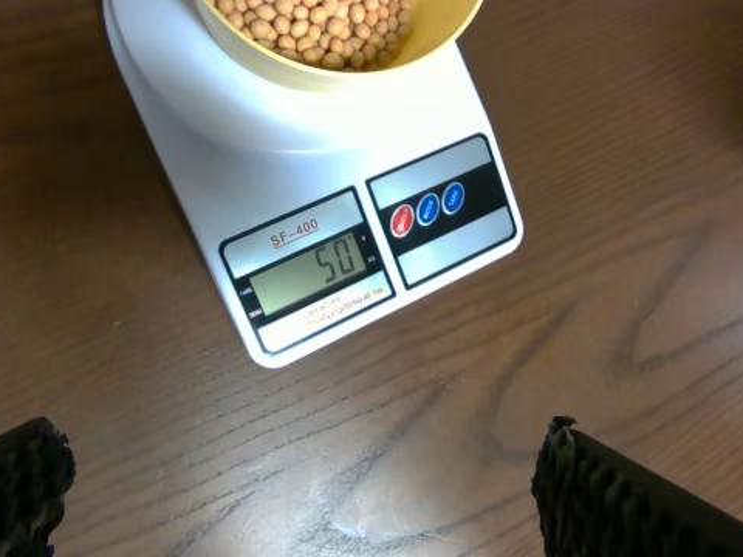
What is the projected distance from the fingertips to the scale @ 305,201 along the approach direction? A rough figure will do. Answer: Roughly 6 in.
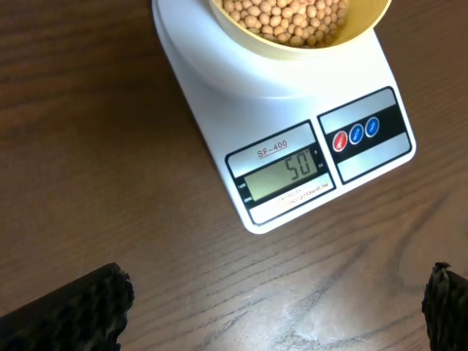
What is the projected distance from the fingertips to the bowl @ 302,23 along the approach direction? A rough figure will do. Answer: Roughly 6 in.
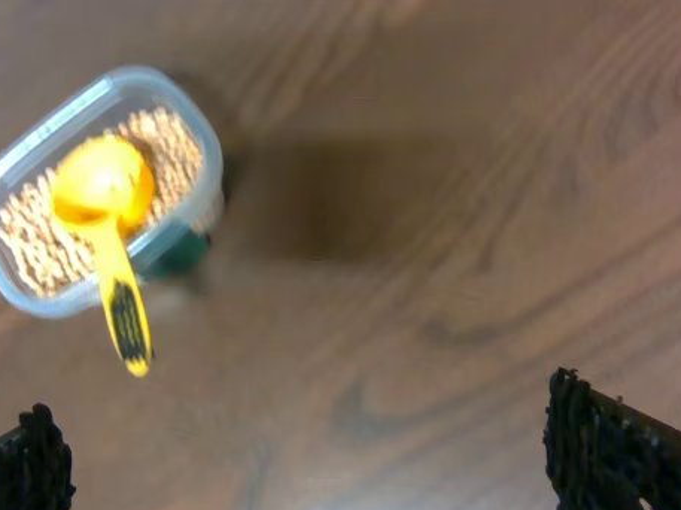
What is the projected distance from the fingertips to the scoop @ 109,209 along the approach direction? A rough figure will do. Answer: Roughly 9 in.
